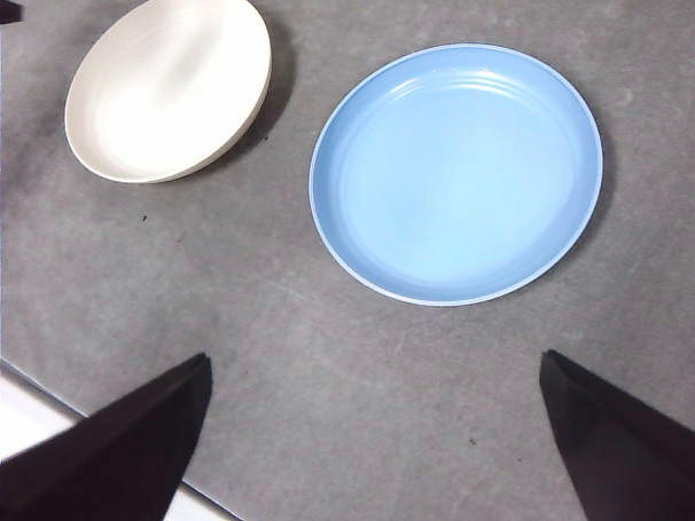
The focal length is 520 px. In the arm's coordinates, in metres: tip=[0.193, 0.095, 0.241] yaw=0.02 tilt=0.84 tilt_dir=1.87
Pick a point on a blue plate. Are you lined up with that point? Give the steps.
Blue plate: pixel (459, 172)
Spot straight below the gripper: (480, 438)
Error right in the picture ≈ 0.001 m
Error up in the picture ≈ 0.181 m
Picture right, in the arm's axes = (cos(yaw), sin(yaw)) = (cos(0.02), sin(0.02)) = (1.000, 0.020)
Picture up, in the arm's axes = (-sin(yaw), cos(yaw)) = (-0.020, 1.000)
Move = error right * picture right + error up * picture up = 0.001 * (1.000, 0.020) + 0.181 * (-0.020, 1.000) = (-0.003, 0.181) m
Goal = tip + move = (0.193, 0.095) + (-0.003, 0.181) = (0.190, 0.276) m
Distance to move = sqrt((-0.003)^2 + 0.181^2) = 0.181 m
Lined up (within 0.02 m)? 0.181 >= 0.02, so no
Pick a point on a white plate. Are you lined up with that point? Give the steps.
White plate: pixel (166, 80)
Spot straight below the gripper: (480, 438)
Error right in the picture ≈ -0.260 m
Error up in the picture ≈ 0.311 m
Picture right, in the arm's axes = (cos(yaw), sin(yaw)) = (cos(0.02), sin(0.02)) = (1.000, 0.020)
Picture up, in the arm's axes = (-sin(yaw), cos(yaw)) = (-0.020, 1.000)
Move = error right * picture right + error up * picture up = -0.260 * (1.000, 0.020) + 0.311 * (-0.020, 1.000) = (-0.266, 0.306) m
Goal = tip + move = (0.193, 0.095) + (-0.266, 0.306) = (-0.073, 0.401) m
Distance to move = sqrt((-0.266)^2 + 0.306^2) = 0.405 m
Lined up (within 0.02 m)? 0.405 >= 0.02, so no
